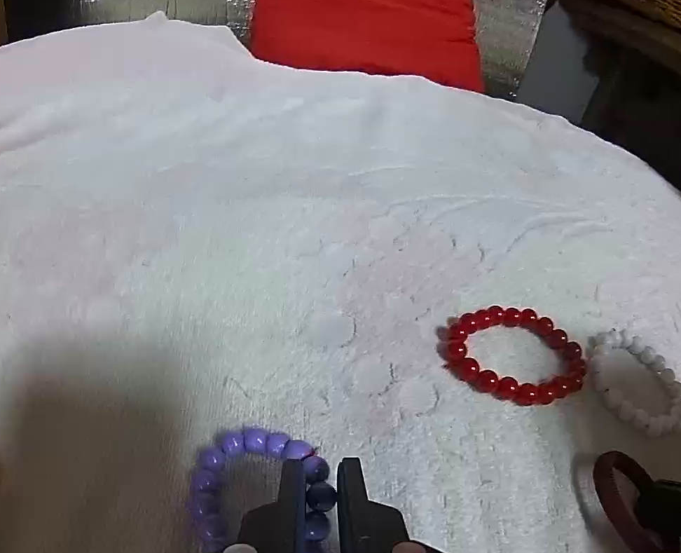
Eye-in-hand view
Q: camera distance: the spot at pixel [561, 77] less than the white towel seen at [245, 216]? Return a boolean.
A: False
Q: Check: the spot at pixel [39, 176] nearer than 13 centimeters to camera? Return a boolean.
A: False
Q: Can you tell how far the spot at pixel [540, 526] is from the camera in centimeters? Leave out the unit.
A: 12.1
